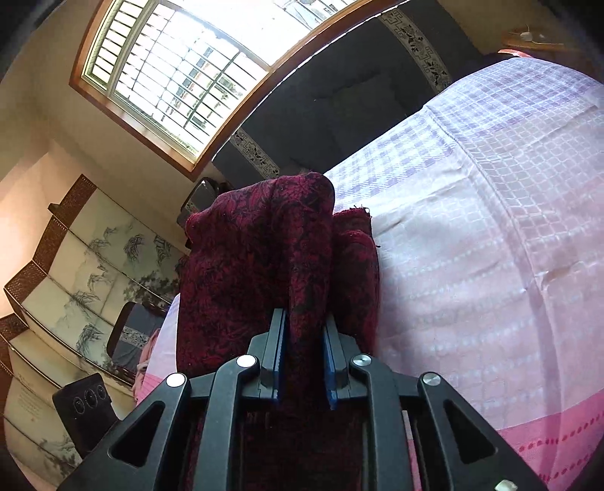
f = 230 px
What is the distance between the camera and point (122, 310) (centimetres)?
Around 136.5 centimetres.
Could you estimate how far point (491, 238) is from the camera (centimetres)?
11.9 centimetres.
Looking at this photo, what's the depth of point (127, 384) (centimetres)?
Around 125.4 centimetres.
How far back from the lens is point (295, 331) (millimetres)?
That's 105 millimetres.
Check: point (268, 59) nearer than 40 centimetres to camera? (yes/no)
no
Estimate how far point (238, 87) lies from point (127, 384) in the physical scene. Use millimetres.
Roughly 2335 millimetres.
